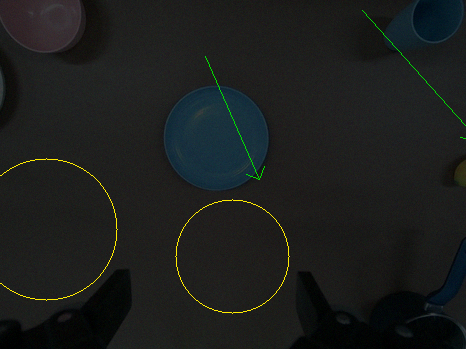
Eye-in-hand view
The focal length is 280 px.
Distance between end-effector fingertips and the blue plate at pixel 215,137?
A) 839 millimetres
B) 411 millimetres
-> B
